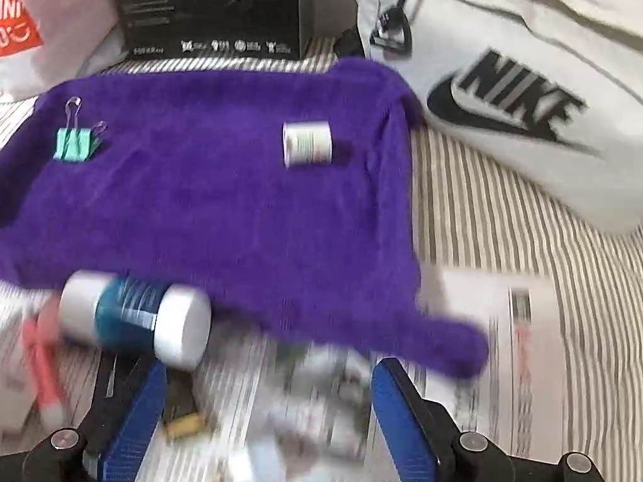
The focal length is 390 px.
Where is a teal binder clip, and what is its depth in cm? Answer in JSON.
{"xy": [77, 143], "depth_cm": 29.7}
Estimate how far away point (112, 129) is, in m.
0.324
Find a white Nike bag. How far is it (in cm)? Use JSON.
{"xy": [545, 88], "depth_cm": 19.6}
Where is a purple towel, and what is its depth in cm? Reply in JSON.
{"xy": [199, 201], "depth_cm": 26.3}
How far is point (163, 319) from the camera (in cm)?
16.9
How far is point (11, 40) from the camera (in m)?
0.301
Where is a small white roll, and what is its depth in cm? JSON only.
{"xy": [307, 143], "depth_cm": 25.4}
